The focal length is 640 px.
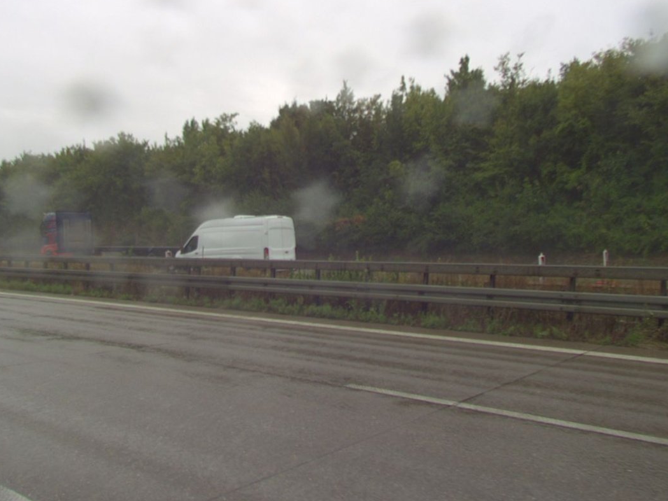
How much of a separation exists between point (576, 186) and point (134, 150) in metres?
43.1

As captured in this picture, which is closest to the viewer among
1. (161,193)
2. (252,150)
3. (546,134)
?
(546,134)

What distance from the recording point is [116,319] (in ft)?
43.1

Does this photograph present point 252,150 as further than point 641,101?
Yes

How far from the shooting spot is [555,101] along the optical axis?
128 feet

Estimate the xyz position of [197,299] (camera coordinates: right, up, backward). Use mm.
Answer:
(-3527, -1224, -16171)

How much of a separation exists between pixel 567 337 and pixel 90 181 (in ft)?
220

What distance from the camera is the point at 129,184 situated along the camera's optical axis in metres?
60.9

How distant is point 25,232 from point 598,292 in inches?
2772

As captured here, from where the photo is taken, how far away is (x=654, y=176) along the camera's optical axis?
35937mm

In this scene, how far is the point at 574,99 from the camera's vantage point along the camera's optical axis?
3889 centimetres

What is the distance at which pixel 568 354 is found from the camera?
901cm

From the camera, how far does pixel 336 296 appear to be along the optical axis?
13.0 m

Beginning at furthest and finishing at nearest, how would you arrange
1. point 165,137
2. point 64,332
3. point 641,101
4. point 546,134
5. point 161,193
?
point 165,137, point 161,193, point 546,134, point 641,101, point 64,332

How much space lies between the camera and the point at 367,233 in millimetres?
42030

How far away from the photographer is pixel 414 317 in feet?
40.9

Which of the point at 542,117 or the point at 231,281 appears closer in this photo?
the point at 231,281

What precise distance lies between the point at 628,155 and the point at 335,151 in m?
19.1

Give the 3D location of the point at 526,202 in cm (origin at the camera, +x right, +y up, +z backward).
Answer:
(1063, 258, -3634)

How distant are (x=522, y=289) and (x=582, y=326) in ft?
3.64

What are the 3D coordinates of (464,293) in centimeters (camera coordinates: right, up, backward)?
(226, -72, -1139)

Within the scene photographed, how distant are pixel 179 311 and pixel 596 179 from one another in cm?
2781

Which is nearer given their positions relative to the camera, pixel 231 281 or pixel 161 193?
pixel 231 281
